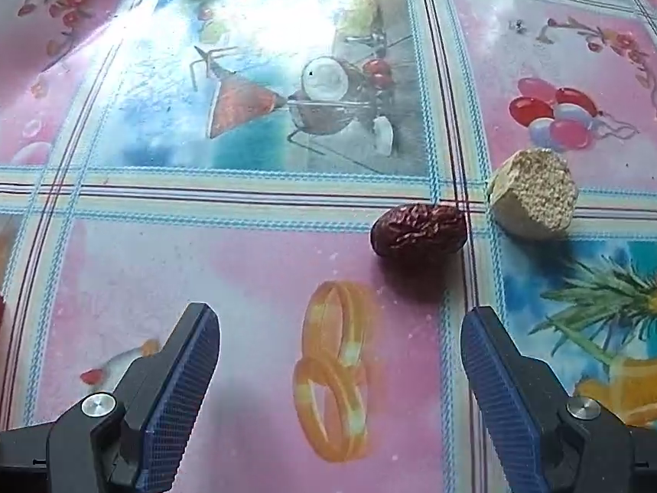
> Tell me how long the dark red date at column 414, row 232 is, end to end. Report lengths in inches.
1.2 inches.
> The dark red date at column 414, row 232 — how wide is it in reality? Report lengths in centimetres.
Something like 1.8 centimetres.
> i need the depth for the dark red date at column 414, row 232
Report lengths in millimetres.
Approximately 137 millimetres.
